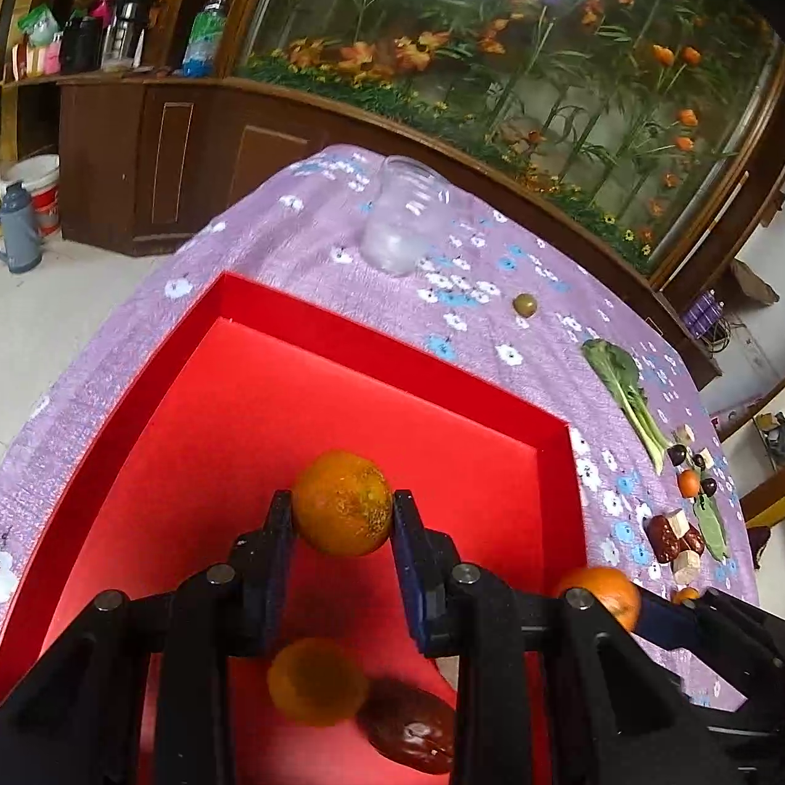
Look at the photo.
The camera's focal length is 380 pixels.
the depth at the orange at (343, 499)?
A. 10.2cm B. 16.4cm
A
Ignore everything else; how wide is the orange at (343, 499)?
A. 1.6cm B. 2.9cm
B
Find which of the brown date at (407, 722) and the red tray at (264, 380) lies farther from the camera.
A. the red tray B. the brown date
A
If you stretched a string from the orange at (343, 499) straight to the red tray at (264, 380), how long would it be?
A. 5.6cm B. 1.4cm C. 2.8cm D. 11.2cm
D
